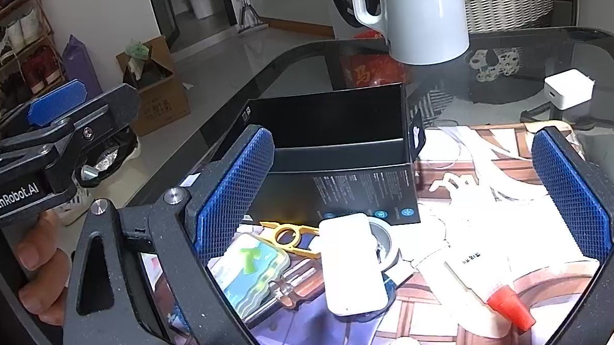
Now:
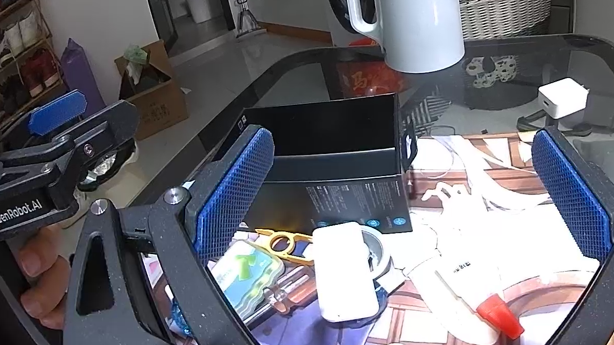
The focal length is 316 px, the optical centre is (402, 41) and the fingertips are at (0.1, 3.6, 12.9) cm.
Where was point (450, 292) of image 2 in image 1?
[459, 284]
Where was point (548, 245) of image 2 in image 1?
[556, 236]
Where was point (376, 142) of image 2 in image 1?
[383, 133]
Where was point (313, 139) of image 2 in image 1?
[318, 130]
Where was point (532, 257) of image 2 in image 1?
[541, 248]
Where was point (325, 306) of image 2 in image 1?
[330, 299]
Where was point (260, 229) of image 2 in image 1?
[265, 221]
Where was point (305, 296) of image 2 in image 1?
[312, 290]
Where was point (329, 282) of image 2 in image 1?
[336, 275]
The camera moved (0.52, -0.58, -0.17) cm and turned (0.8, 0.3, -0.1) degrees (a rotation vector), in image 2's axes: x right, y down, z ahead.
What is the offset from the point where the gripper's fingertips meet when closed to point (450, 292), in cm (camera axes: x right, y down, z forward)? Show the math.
Same point in image 1: (459, 284)
Lens distortion: too large to triangulate
Depth by eye ~ 17.2 cm
Right of the camera ~ 3.4 cm
Down from the camera ~ 18.1 cm
From the fingertips = (right, down, depth) - fingertips = (3.4, 18.1, 17.2) - (0.1, 3.6, 12.9) = (3.3, 14.5, 4.3) cm
Between the fingers? no
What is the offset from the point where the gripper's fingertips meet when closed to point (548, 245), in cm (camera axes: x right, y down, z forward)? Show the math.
Same point in image 1: (556, 236)
Lens distortion: too large to triangulate
Depth by eye ~ 19.3 cm
Right of the camera ~ 11.6 cm
Down from the camera ~ 16.2 cm
From the fingertips = (right, down, depth) - fingertips = (11.6, 16.2, 19.3) - (0.1, 3.6, 12.9) = (11.5, 12.6, 6.4) cm
Between the fingers? no
